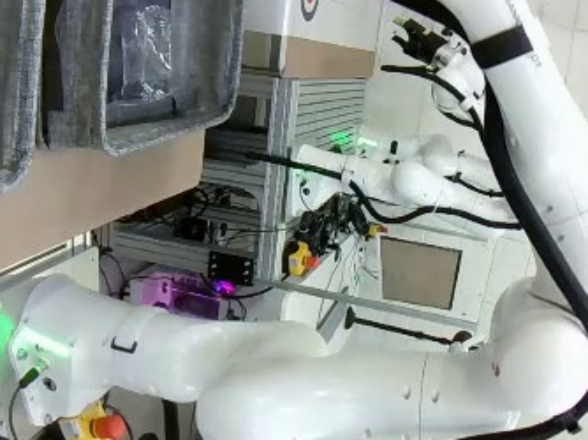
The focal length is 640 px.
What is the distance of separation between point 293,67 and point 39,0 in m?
1.376

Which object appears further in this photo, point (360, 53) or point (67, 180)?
point (360, 53)

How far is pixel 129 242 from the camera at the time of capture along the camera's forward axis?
82.37 inches

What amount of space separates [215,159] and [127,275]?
2.674 ft

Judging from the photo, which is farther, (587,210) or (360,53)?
(360,53)

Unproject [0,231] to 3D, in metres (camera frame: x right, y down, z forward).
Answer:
(-0.270, 0.005, 0.550)

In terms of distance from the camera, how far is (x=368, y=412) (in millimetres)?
635

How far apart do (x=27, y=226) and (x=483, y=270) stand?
3.060 m

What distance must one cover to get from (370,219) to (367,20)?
0.793 metres

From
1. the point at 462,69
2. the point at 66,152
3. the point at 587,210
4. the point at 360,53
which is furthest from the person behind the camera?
the point at 360,53

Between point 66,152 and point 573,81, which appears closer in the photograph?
point 66,152

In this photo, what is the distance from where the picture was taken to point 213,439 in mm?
658

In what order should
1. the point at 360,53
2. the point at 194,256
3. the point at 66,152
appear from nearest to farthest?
1. the point at 66,152
2. the point at 194,256
3. the point at 360,53

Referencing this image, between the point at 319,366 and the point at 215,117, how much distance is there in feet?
1.062

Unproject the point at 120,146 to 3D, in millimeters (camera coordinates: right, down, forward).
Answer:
(-159, -70, 575)

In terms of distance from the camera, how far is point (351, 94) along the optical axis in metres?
2.407

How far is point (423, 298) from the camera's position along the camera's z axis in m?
2.675

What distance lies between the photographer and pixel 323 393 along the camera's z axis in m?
0.644

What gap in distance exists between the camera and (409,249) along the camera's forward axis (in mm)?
2648

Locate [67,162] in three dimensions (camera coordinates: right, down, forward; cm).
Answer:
(-23.2, -6.3, 63.3)

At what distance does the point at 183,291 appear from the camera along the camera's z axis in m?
2.629

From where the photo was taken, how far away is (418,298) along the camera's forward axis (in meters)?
2.686

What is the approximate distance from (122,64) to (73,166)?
128 mm
